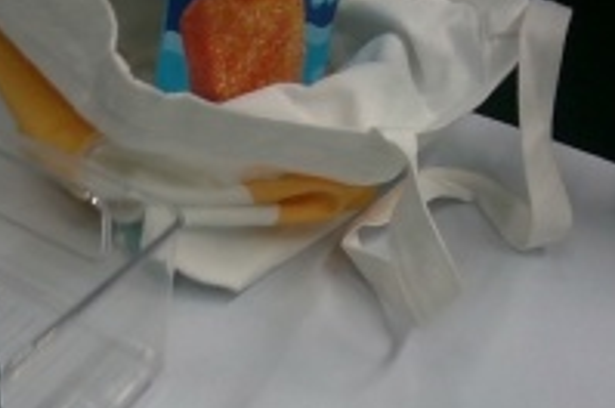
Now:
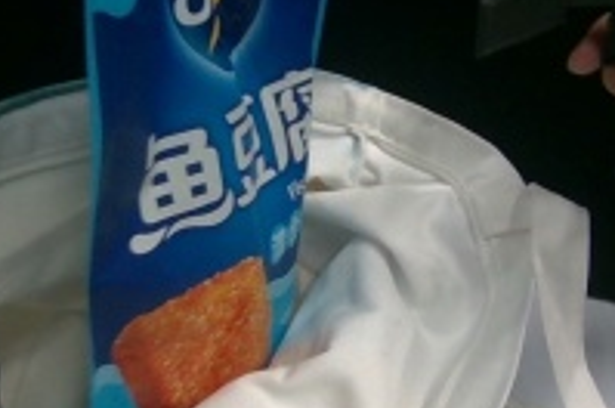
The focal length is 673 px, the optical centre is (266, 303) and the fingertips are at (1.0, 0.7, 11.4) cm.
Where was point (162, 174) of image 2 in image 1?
out of view
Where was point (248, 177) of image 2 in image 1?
out of view
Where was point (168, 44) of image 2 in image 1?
out of view
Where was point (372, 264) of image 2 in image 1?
[392, 43]
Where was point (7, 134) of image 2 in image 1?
out of view
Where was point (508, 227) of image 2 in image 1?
[509, 29]
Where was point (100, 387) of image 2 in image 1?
[165, 51]
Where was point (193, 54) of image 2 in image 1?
out of view
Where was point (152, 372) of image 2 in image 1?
[206, 55]
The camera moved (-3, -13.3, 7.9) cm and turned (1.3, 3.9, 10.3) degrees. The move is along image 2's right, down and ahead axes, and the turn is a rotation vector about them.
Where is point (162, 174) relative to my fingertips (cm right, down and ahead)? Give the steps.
Match in image 1: out of view, so can't triangulate
Depth by eye ≈ 21.6 cm
Right of the camera = (x - centre x) * depth / focal length = (162 - 266) * 21.6 / 673 = -3.3 cm
Down from the camera = (y - centre y) * depth / focal length = (174 - 303) * 21.6 / 673 = -4.1 cm
Offset = (right, down, depth) - fingertips = (-3.3, -4.1, 21.6) - (1.0, 0.7, 11.4) = (-4.3, -4.8, 10.2) cm
Between the fingers? no
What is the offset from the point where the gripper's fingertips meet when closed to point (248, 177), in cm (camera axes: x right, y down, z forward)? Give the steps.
Match in image 1: out of view, so can't triangulate
Depth by eye ≈ 24.9 cm
Right of the camera = (x - centre x) * depth / focal length = (248 - 266) * 24.9 / 673 = -0.7 cm
Down from the camera = (y - centre y) * depth / focal length = (177 - 303) * 24.9 / 673 = -4.7 cm
Offset = (right, down, depth) - fingertips = (-0.7, -4.7, 24.9) - (1.0, 0.7, 11.4) = (-1.7, -5.4, 13.5) cm
Between the fingers? no
